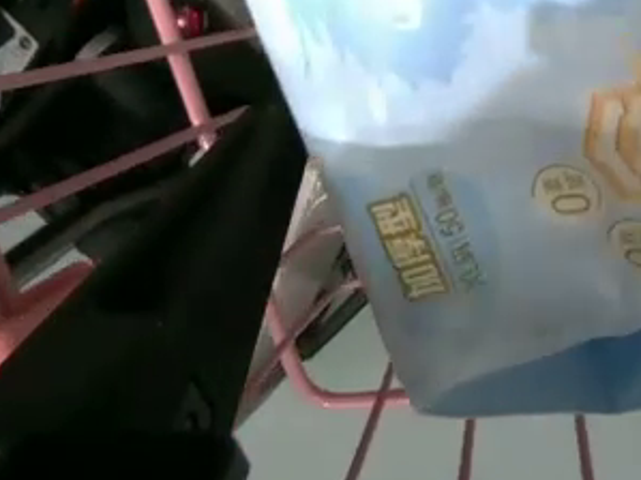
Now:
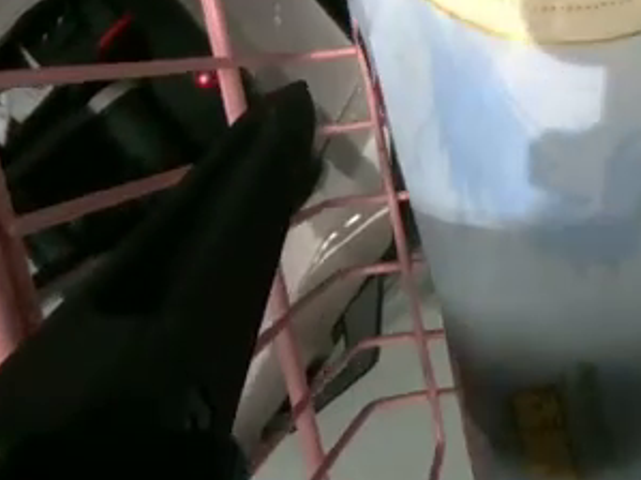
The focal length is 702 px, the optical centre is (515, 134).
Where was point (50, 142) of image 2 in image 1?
[35, 108]
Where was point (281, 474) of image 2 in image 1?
[308, 402]
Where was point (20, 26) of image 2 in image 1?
out of view
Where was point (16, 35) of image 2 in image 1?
out of view
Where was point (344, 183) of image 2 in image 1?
hidden
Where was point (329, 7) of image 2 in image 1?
out of view
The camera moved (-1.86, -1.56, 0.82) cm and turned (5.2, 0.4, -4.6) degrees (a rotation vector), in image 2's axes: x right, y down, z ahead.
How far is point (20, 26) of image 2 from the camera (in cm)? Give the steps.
In image 1: out of view, so can't triangulate
Depth ≈ 65.6 cm
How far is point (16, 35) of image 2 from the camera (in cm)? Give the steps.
In image 1: out of view, so can't triangulate
Depth ≈ 66.1 cm
